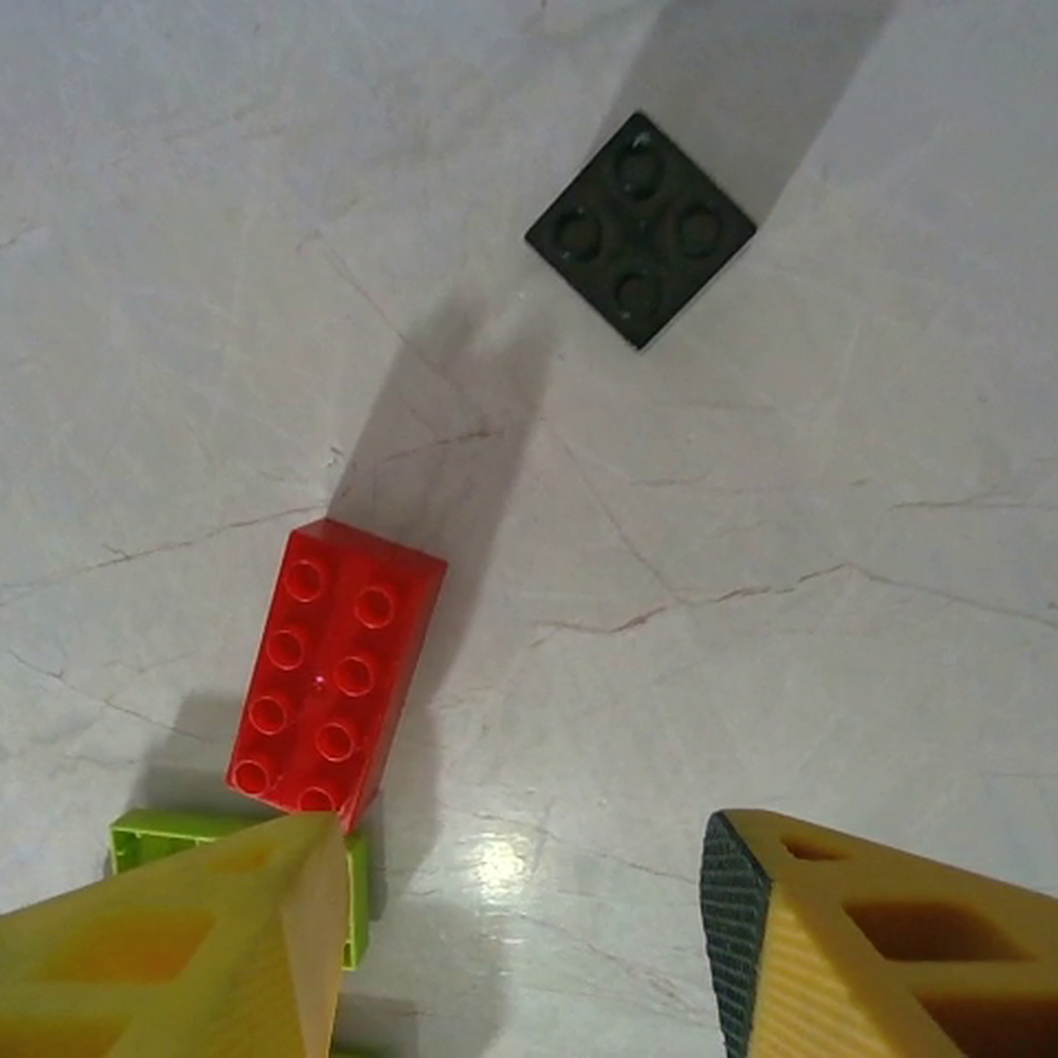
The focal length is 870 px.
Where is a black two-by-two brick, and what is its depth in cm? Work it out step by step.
Location: (638, 228)
Edges: (578, 291), (701, 167)
Size in the image = √((701 - 578)² + (291 - 167)²) = 175 px
Actual size ≈ 3.1 cm
Depth = focal length × actual size / size in the image = 870 × 3.1 / 175 = 15.4 cm
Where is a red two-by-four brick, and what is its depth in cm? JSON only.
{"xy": [336, 673], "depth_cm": 18.4}
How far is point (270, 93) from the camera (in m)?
0.189
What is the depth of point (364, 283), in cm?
19.2
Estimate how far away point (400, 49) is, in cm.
18.2
